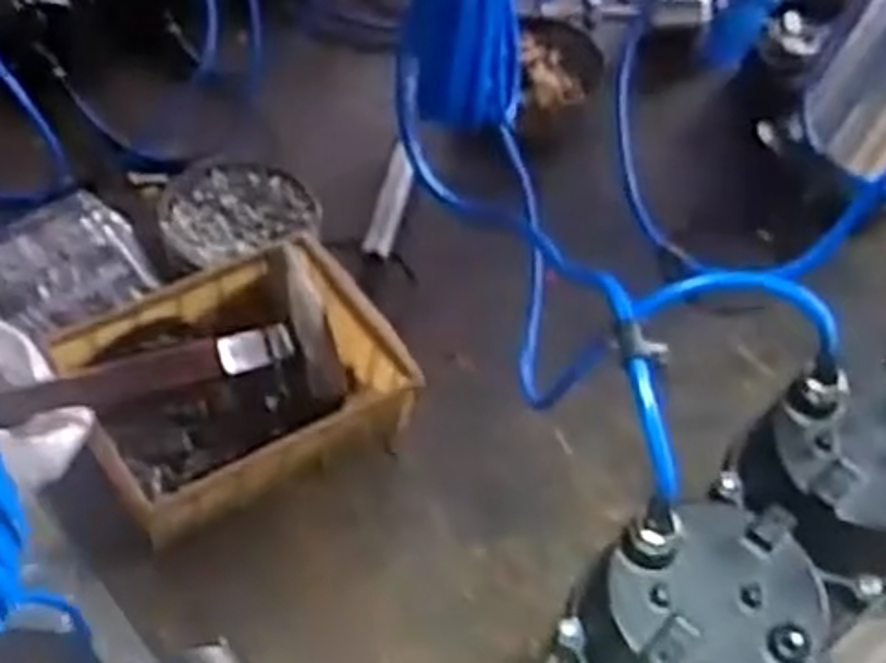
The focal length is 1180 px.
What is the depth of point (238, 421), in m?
0.876
